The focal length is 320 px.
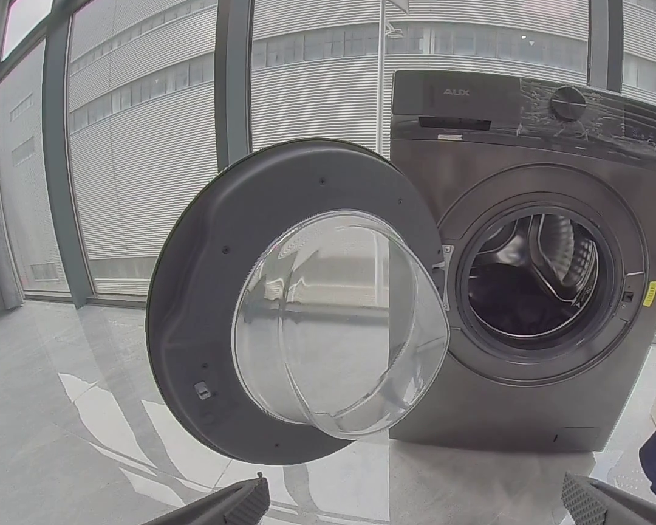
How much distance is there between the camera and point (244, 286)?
0.334 meters

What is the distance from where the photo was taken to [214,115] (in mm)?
1427

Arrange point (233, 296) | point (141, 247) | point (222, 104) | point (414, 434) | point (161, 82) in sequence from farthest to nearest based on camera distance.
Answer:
point (141, 247)
point (161, 82)
point (222, 104)
point (414, 434)
point (233, 296)

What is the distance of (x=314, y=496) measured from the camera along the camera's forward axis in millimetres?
599

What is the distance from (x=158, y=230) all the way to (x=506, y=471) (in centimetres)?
192.1

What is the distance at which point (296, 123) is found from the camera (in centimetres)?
137.1

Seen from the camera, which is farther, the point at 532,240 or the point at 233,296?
the point at 532,240

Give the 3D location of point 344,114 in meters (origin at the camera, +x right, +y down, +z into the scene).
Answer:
(0.048, -0.615, 1.293)

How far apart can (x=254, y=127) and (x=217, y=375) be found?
52.94 inches

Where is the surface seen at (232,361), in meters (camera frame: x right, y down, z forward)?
(-0.108, 0.104, 0.340)

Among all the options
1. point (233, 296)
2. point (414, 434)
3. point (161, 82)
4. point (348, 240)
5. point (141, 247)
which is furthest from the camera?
point (141, 247)

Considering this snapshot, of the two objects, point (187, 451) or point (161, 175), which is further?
point (161, 175)

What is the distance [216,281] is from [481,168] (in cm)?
43.9

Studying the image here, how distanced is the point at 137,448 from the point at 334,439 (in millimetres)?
714

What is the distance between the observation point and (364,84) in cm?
123.2

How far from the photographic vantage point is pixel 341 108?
1.291 metres

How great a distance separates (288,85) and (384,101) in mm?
427

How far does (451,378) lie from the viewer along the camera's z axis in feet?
1.996

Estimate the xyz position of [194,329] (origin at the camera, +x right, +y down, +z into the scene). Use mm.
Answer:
(-135, 62, 311)

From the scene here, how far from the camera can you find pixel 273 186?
1.085 feet

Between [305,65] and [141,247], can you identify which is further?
[141,247]

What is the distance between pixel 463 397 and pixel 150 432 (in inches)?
35.48

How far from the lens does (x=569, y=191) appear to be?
445 mm
